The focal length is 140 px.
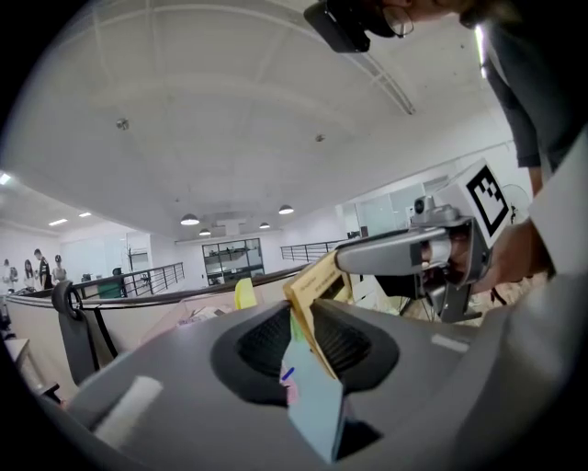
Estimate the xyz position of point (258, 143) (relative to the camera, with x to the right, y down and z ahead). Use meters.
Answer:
(-0.876, -2.115, 2.850)

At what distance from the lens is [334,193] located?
13.876ft

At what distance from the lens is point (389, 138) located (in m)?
2.503

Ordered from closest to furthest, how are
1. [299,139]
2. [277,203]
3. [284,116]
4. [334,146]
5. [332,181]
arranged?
1. [284,116]
2. [299,139]
3. [334,146]
4. [332,181]
5. [277,203]

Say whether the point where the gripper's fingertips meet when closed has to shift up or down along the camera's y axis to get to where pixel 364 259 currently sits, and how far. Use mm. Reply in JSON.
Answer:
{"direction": "up", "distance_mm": 30}

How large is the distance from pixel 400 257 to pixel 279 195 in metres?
6.071

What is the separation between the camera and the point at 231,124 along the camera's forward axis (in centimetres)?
215.6

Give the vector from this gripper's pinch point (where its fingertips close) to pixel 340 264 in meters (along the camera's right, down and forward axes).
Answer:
(0.034, -0.024, 0.015)

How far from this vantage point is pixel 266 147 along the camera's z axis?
3.065 meters

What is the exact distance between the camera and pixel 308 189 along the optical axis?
206.04 inches

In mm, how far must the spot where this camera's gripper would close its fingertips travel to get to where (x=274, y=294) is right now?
715

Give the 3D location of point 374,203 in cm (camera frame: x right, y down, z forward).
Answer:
(313.0, -117.2, 502.7)

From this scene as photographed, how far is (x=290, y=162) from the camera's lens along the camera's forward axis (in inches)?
152.53

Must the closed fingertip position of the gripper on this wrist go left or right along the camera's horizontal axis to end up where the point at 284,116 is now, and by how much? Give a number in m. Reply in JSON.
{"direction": "left", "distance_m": 0.239}

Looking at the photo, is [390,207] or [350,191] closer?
[350,191]

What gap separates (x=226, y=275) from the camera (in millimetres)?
6568

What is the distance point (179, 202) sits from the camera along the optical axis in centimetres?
402.7

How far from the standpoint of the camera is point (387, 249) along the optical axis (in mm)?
103

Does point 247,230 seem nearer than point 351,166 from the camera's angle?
No

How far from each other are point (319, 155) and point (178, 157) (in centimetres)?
373.6

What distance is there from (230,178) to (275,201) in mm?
2604

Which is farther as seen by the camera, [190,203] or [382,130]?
[190,203]

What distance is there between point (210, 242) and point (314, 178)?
5854mm

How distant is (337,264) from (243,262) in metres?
7.635

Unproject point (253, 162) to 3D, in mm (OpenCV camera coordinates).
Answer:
(-1190, -1966, 3502)

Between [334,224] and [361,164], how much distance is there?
2.298 m

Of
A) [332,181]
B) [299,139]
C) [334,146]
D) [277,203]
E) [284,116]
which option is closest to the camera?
[284,116]
